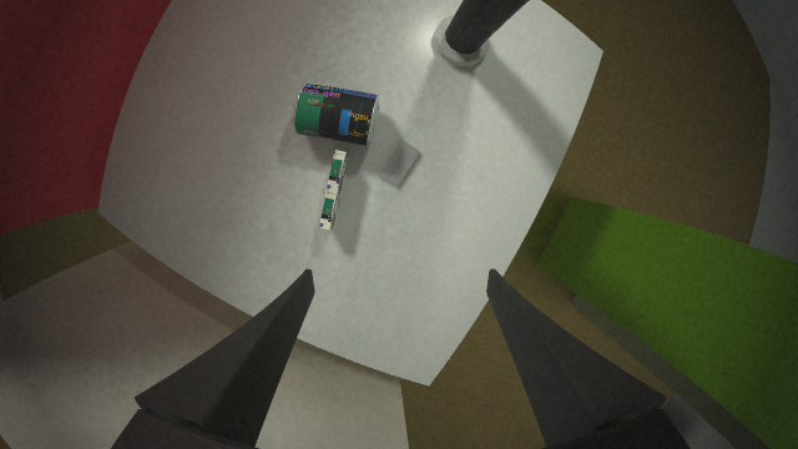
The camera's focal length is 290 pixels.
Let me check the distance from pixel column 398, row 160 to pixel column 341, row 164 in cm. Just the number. 9
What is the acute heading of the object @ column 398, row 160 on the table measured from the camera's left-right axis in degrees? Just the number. 56
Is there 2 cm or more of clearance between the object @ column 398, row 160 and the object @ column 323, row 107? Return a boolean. True
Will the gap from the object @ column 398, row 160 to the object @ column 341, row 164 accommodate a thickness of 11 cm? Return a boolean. False
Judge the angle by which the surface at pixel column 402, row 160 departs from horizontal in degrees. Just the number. 0
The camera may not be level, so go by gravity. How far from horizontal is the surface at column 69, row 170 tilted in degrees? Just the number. 90
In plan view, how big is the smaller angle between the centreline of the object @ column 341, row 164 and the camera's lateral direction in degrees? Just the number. 76
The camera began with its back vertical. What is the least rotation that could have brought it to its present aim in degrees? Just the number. 77
